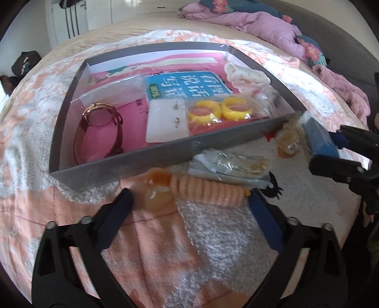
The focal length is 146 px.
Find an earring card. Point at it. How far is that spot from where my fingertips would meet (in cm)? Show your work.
Where the fingertips would meet: at (189, 189), depth ≈ 13.1 cm
Earring card: at (164, 123), depth ≈ 13.9 cm
Ahead = object depth − fingertip depth = 13.9 − 13.1 = 0.8 cm
Right of the fingertips ≈ -2.3 cm
Down from the fingertips ≈ -6.2 cm
Distance = √(ahead² + right² + down²) = √(0.8² + (-2.3)² + (-6.2)²) = 6.7 cm
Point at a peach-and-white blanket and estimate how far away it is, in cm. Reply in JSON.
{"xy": [165, 248], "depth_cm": 8.4}
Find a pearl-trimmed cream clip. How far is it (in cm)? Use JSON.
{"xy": [287, 142], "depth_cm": 14.5}
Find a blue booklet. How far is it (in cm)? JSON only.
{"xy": [187, 86], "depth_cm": 18.9}
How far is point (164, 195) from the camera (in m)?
0.102
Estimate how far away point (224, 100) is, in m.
0.154
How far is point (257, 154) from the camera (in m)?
0.146
